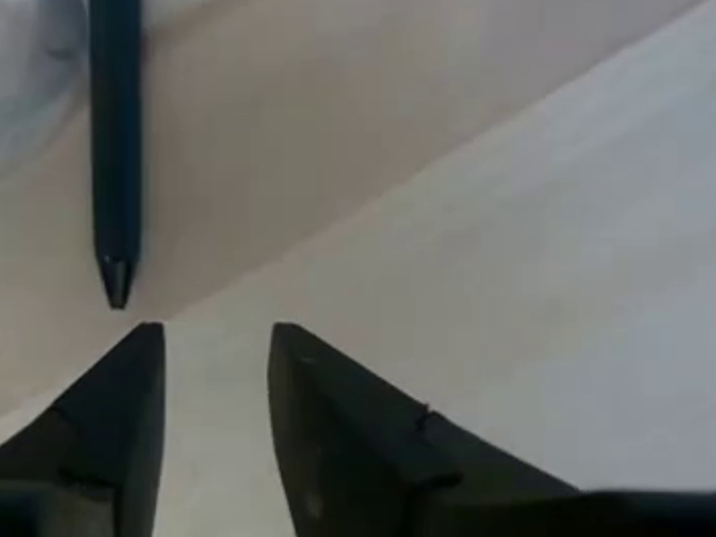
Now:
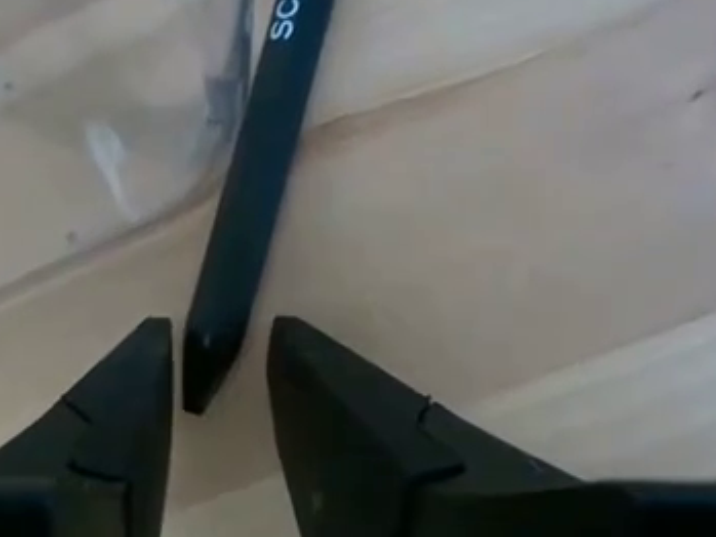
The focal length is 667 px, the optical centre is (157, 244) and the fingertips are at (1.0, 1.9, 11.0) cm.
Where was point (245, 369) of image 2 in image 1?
[149, 262]
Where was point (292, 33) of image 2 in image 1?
out of view
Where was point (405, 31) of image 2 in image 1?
out of view
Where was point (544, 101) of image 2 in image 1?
out of view
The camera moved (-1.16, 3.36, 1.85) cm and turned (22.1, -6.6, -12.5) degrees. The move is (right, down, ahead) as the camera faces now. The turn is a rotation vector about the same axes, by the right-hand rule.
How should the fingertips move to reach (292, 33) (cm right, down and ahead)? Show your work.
Match in image 1: out of view, so can't triangulate
Depth ≈ 11.5 cm
Right of the camera = (x - centre x) × depth / focal length = (292 - 157) × 11.5 / 667 = 2.3 cm
Down from the camera = (y - centre y) × depth / focal length = (33 - 244) × 11.5 / 667 = -3.6 cm
From the fingertips = (right, down, depth) - fingertips = (2.3, -3.6, 11.5) - (1.0, 1.9, 11.0) = (1.3, -5.5, 0.5) cm
Between the fingers? no
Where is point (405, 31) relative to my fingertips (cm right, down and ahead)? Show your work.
Match in image 1: out of view, so can't triangulate
Depth ≈ 11.8 cm
Right of the camera = (x - centre x) × depth / focal length = (405 - 157) × 11.8 / 667 = 4.4 cm
Down from the camera = (y - centre y) × depth / focal length = (31 - 244) × 11.8 / 667 = -3.8 cm
From the fingertips = (right, down, depth) - fingertips = (4.4, -3.8, 11.8) - (1.0, 1.9, 11.0) = (3.4, -5.7, 0.8) cm
Between the fingers? no
